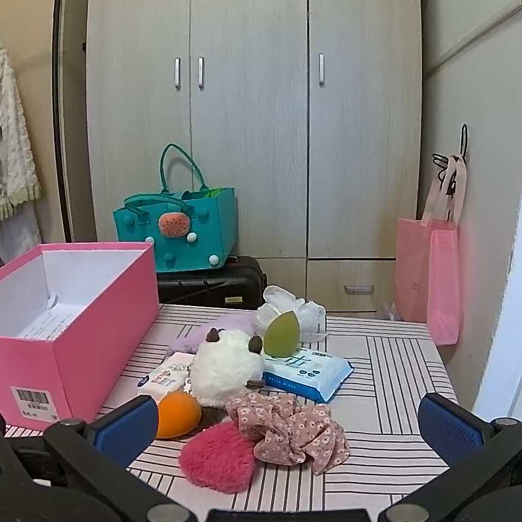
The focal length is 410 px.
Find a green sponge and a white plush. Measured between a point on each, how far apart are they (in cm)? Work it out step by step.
Green sponge: pixel (282, 338), depth ≈ 46.1 cm
White plush: pixel (226, 365), depth ≈ 37.5 cm
Gap across the image ≈ 5.5 cm
Depth gap = 46.1 - 37.5 = 8.6 cm
Total distance = √(gap across the image² + depth gap²) = √(5.5² + 8.6²) = 10.2 cm
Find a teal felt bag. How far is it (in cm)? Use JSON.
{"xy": [176, 229], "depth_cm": 101.7}
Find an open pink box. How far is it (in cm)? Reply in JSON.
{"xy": [36, 359], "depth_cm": 30.0}
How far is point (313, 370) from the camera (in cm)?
43.2
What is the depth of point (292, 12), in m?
0.957
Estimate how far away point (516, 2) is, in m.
0.438
